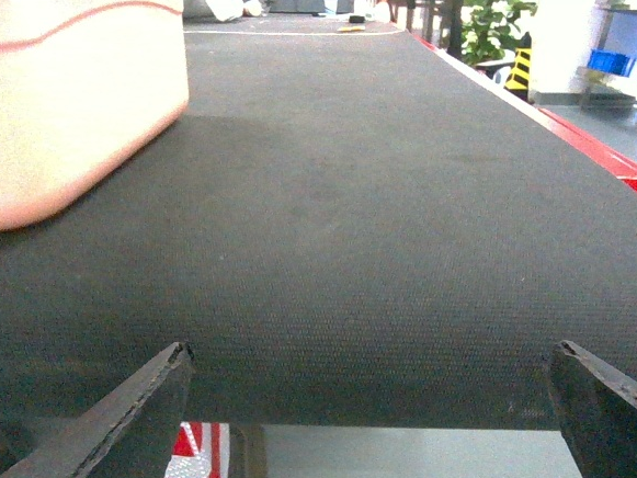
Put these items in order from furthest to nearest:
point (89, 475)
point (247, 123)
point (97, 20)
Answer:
point (247, 123)
point (97, 20)
point (89, 475)

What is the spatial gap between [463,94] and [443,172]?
32.6 cm

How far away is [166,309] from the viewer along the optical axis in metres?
0.212

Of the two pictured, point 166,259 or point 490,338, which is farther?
point 166,259

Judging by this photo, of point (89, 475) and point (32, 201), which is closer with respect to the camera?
point (89, 475)

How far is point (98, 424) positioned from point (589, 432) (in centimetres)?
9.1

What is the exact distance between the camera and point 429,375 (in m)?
0.194

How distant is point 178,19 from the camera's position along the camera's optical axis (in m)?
0.402

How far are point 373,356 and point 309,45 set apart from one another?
1100 millimetres

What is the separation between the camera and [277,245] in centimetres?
25.2

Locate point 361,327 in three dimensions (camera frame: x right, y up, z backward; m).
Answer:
(0.020, -0.041, -0.204)

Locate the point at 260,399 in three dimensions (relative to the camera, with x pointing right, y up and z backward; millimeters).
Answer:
(-26, -72, -195)

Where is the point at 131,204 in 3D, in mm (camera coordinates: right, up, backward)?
(-126, 23, -297)

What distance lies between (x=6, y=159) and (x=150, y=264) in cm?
8.9

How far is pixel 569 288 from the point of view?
21.9 centimetres

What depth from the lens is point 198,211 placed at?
0.944 feet

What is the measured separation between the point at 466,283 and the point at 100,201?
241 millimetres

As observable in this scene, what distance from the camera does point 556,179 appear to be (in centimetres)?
33.5

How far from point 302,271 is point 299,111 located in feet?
1.118

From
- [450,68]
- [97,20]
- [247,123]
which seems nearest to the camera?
[97,20]

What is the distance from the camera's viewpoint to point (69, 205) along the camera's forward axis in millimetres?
293

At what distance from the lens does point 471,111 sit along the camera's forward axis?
53.1 centimetres

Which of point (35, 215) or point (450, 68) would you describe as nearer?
point (35, 215)
